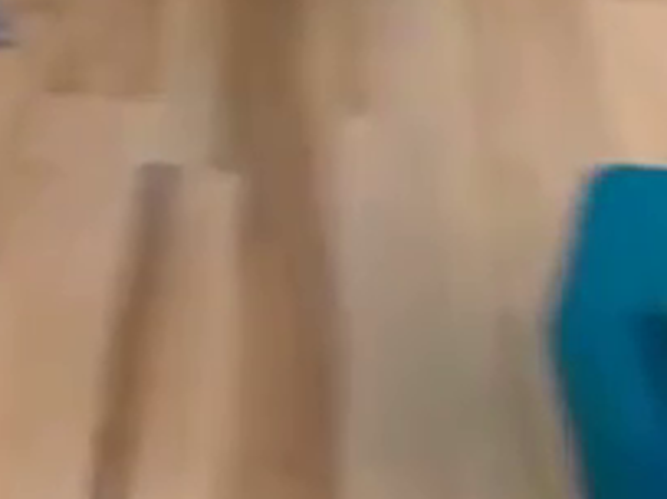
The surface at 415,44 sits 0.54 m from the camera.
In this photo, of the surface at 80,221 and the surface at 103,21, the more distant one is the surface at 103,21.
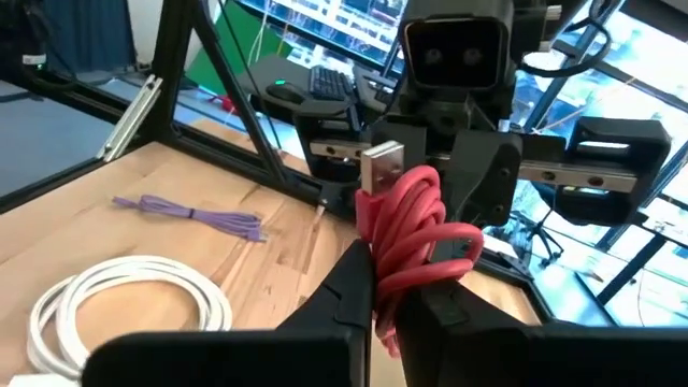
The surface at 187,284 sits 0.35 m from the camera.
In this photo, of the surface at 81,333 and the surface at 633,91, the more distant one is the surface at 633,91.
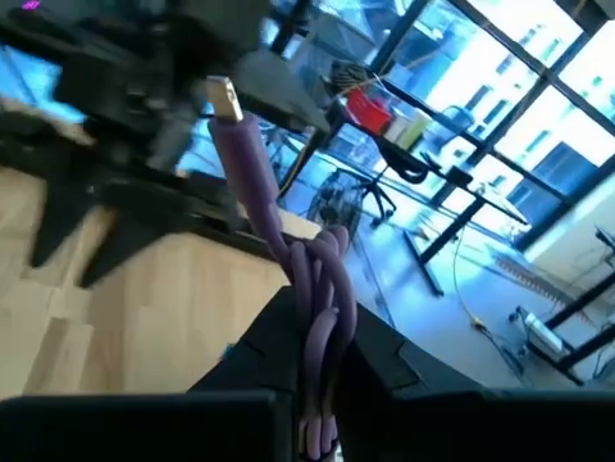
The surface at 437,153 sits 2.84 m from the camera.
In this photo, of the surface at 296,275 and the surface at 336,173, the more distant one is the surface at 336,173.
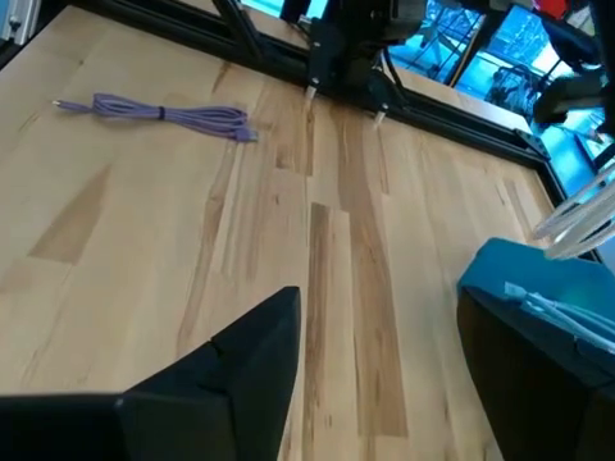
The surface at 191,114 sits 0.46 m from the camera.
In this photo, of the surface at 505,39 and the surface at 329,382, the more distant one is the surface at 505,39.
